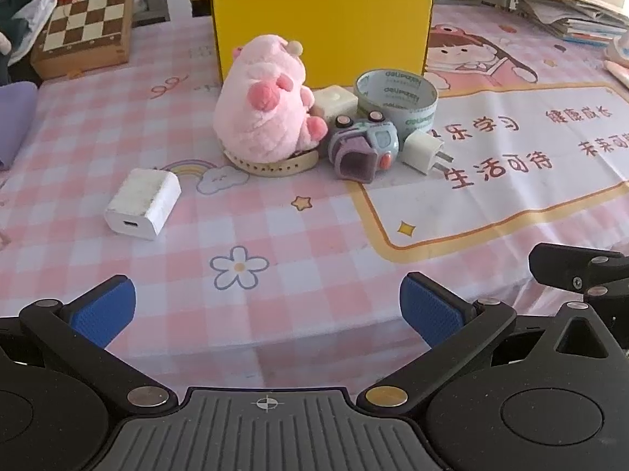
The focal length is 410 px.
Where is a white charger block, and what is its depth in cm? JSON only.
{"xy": [144, 204], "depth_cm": 28.9}
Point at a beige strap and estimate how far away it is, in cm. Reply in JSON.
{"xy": [276, 164], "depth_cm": 32.9}
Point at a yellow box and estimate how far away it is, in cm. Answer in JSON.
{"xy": [320, 24], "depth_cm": 39.6}
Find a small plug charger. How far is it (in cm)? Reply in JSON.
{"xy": [423, 151], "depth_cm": 32.4}
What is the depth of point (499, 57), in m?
0.517
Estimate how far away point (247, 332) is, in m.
0.238
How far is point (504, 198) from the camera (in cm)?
30.6
